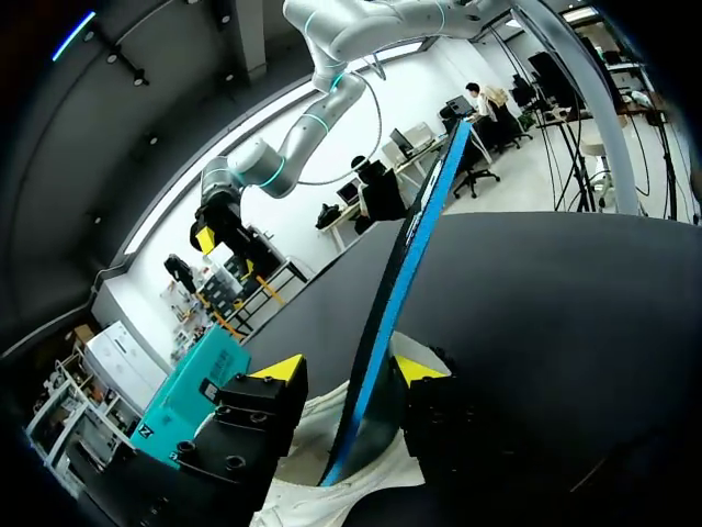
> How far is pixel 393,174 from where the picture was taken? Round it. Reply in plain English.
It's 227 cm away.
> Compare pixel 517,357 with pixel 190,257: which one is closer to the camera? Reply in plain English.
Going with pixel 517,357.
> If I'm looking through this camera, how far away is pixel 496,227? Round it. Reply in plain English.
34 cm or so.
